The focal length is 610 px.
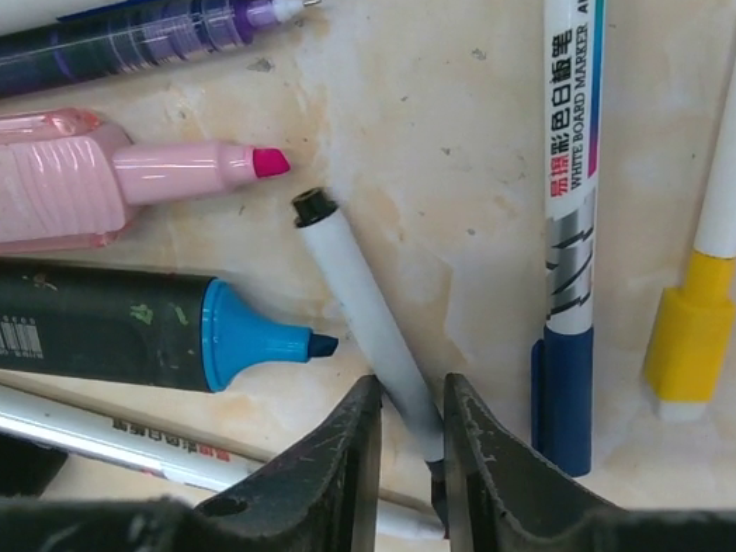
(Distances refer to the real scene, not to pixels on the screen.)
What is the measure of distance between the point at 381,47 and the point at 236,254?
5.4 centimetres

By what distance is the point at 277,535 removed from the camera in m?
0.044

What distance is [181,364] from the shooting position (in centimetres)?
13.2

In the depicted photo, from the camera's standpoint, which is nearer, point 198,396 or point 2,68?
point 2,68

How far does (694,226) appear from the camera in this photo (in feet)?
0.411

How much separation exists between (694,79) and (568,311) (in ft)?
0.169

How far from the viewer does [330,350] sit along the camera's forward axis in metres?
0.134

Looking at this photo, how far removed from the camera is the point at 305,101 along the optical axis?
12.1 cm

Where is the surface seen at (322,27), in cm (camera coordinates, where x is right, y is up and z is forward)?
(-0.8, 4.6, 11.5)

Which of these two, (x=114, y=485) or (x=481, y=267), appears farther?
(x=114, y=485)

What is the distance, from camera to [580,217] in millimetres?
116

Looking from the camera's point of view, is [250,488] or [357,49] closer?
[250,488]

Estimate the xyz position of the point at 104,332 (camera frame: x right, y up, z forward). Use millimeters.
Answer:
(-55, -12, 132)

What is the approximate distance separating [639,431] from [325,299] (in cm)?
8.8

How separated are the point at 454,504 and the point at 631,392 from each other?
6.1 cm

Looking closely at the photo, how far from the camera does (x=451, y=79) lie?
0.384 ft

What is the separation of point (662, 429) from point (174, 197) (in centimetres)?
12.9

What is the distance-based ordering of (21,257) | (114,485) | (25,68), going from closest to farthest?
(25,68)
(21,257)
(114,485)

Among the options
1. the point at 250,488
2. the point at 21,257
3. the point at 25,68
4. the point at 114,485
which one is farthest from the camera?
the point at 114,485

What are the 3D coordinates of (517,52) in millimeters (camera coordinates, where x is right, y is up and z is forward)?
(28, 42, 114)

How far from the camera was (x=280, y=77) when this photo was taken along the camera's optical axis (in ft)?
0.393

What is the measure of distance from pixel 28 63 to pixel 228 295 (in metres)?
0.054

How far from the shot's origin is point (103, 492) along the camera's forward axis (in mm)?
173
